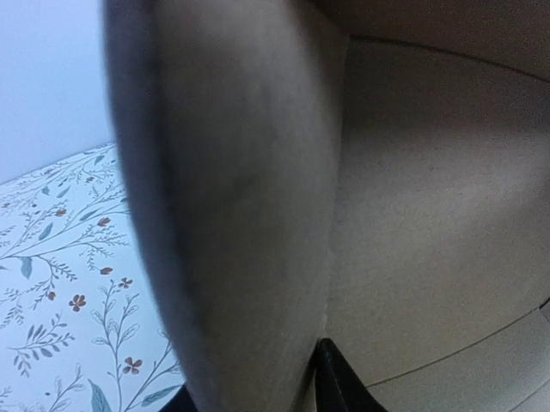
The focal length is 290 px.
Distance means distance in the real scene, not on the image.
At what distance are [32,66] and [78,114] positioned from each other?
0.382ft

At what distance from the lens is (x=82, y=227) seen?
26.8cm

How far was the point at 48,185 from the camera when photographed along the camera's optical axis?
0.339 meters

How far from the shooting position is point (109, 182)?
13.44 inches

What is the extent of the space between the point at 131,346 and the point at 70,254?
12.9 centimetres

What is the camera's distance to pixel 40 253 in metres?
0.233

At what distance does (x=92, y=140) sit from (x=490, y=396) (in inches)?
23.34

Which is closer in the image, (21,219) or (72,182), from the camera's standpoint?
(21,219)

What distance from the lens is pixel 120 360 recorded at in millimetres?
159

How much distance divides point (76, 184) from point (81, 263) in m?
0.161

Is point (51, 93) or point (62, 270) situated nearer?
point (62, 270)

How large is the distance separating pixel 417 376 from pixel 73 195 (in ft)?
1.331

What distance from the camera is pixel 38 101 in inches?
13.39

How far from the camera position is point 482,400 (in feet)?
0.415

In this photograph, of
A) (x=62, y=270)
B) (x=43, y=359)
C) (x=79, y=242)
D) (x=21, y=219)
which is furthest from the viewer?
(x=21, y=219)

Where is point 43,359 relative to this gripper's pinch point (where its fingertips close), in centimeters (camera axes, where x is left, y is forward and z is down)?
(16.8, 5.5, 6.3)

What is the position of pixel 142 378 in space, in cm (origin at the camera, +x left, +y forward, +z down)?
(8.3, 15.1, 11.3)

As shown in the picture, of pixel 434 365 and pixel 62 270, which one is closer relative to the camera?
pixel 434 365

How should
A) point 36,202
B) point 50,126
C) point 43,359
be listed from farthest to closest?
point 50,126 > point 36,202 > point 43,359

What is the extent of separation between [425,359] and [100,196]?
1.198ft

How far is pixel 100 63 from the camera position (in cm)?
37.8

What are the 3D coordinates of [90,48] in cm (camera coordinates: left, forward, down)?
(28.5, 35.6, -24.1)

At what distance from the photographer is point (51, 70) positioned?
0.333m

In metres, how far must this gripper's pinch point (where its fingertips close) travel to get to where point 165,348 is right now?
0.116

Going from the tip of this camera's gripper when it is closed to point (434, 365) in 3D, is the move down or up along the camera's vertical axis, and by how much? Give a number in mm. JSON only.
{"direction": "down", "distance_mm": 56}

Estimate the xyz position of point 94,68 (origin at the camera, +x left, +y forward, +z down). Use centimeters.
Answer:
(28.4, 37.5, -21.3)
